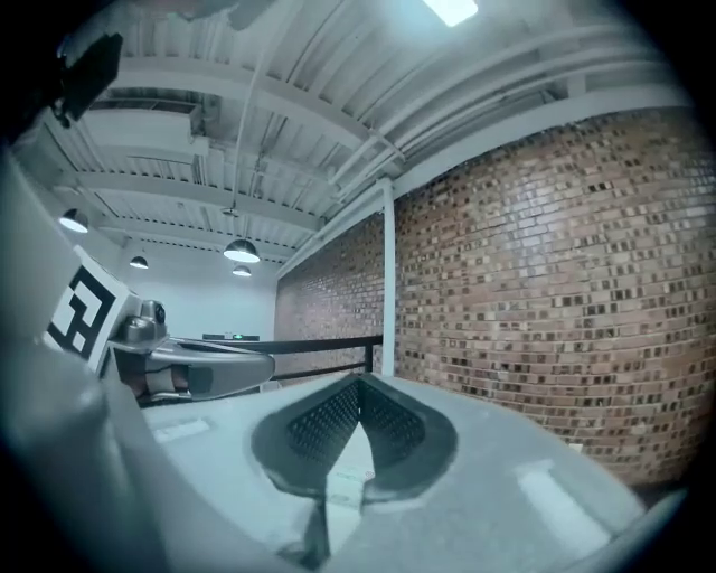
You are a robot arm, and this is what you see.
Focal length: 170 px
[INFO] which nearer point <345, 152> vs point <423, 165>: point <423, 165>
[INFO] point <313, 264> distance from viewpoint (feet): 10
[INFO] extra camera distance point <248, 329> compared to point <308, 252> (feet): 4
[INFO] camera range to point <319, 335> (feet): 9
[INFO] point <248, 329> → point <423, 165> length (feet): 19
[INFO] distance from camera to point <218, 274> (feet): 14
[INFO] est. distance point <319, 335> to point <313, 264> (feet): 4
